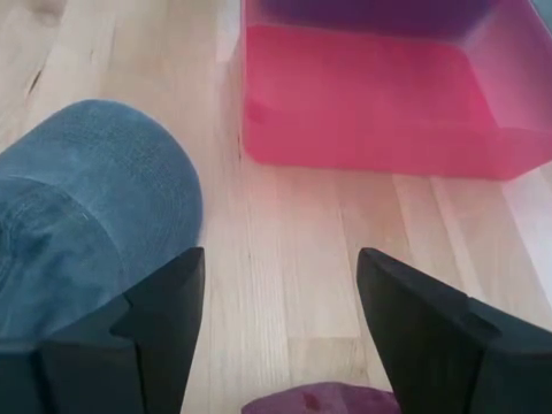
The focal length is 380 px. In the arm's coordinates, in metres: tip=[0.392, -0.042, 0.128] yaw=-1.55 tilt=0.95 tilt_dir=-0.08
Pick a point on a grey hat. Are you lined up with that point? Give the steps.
Grey hat: pixel (18, 242)
Going straight down, the gripper lands at: (228, 363)
Error right in the image ≈ -0.112 m
Error up in the image ≈ 0.043 m
Image right, in the arm's axes = (cos(yaw), sin(yaw)) = (cos(-1.55), sin(-1.55)) = (0.021, -1.000)
Image up, in the arm's axes = (-sin(yaw), cos(yaw)) = (1.000, 0.021)
Move = error right × image right + error up × image up = -0.112 × (0.021, -1.000) + 0.043 × (1.000, 0.021) = (0.041, 0.113) m
Goal = tip + move = (0.392, -0.042) + (0.041, 0.113) = (0.433, 0.071) m
Distance to move = √(0.041² + 0.113²) = 0.120 m
Lined up (within 0.02 m)? 0.120 ≥ 0.02, so no
